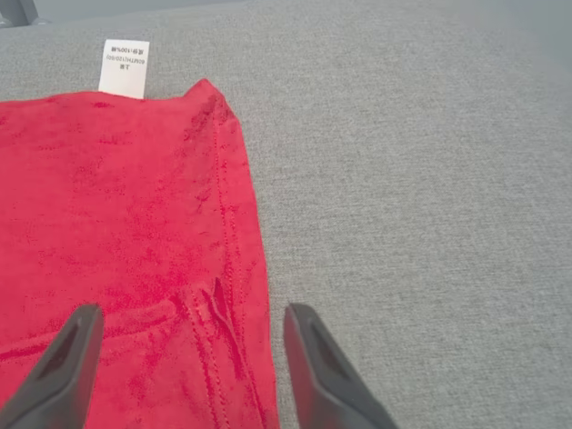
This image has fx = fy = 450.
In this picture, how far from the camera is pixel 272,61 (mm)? 315
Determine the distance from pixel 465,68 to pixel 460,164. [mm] 95
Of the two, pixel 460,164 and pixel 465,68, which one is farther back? pixel 465,68
